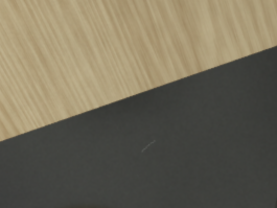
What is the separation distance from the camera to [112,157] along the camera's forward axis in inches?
7.52

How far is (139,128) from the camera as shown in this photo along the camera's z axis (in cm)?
18.9

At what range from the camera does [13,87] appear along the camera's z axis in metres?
0.172

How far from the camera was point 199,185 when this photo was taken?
204 mm
